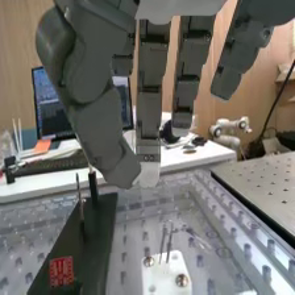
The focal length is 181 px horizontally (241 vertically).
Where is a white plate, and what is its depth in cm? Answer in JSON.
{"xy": [165, 273], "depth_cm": 15.6}
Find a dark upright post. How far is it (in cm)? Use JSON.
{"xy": [94, 185], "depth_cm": 28.4}
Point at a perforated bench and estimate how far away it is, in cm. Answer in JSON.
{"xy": [134, 227], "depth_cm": 23.4}
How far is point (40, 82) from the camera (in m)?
0.988
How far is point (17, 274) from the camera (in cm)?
19.0
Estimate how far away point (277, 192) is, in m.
0.264
